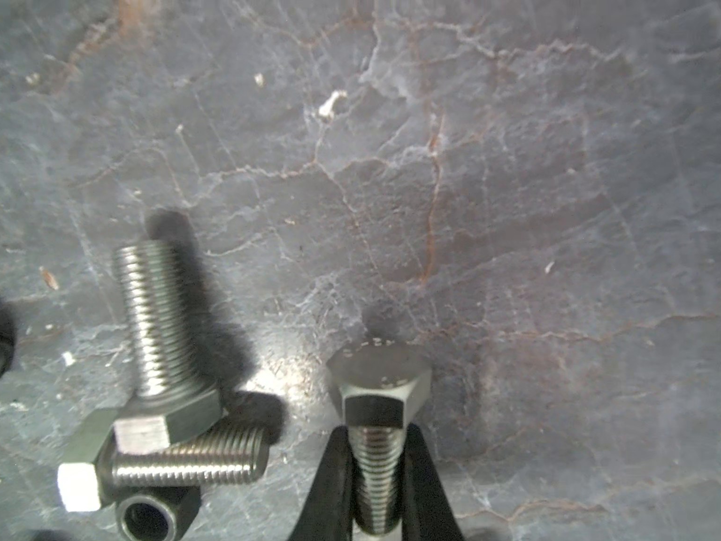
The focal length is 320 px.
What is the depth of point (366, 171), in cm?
8.7
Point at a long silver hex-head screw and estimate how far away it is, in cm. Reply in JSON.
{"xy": [174, 407], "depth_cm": 8.0}
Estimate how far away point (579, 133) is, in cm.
8.2
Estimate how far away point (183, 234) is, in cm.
9.3
